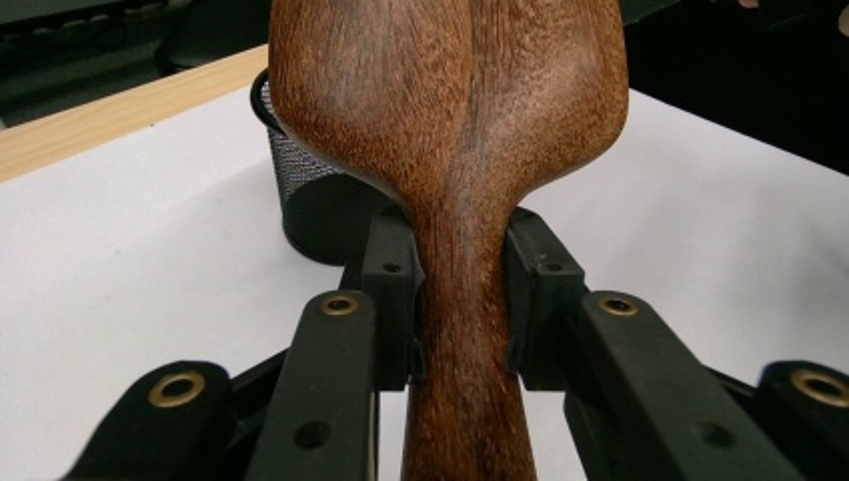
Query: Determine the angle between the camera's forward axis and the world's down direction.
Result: about 42 degrees
